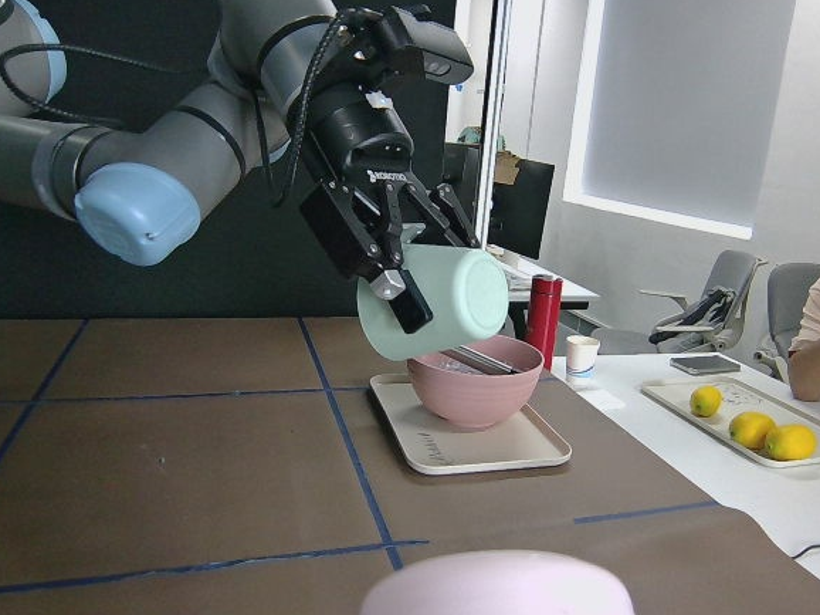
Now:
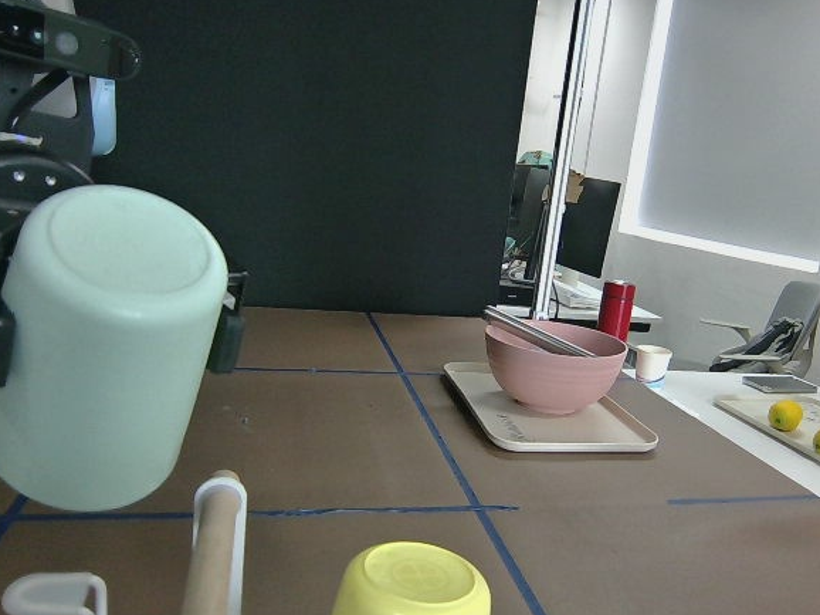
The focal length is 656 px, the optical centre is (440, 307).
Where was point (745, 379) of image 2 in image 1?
[673, 361]
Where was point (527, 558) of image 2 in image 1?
hidden
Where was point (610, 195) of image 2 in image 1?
[544, 176]
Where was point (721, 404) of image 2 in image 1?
[647, 390]
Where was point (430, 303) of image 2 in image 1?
hidden
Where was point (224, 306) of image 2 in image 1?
moved
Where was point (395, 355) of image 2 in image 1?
[322, 368]
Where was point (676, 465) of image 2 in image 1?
[587, 477]
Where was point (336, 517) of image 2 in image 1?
[247, 568]
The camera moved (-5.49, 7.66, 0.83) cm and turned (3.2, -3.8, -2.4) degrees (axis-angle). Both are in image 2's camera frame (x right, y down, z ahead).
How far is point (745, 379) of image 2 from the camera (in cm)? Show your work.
Same point in image 1: (673, 361)
Lens distortion: small
Corrected for the turn = (673, 361) rotated by (-3.2, 3.8, 2.4) degrees = (722, 411)
Disparity in y = 411 - 379 = 32 px
Pixels from centre = 411 - 307 = 104 px
Depth = (focal length · move down - pixels from centre · move ahead) / disparity = (656 · 7.66 - 104 · 0.83) / 32 = (5024.96 - 86.32) / 32 = 4938.64 / 32 = 154.3 cm
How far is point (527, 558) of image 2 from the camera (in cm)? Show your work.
Same point in image 1: hidden, so can't triangulate
Estimated depth ≈ 55.1 cm
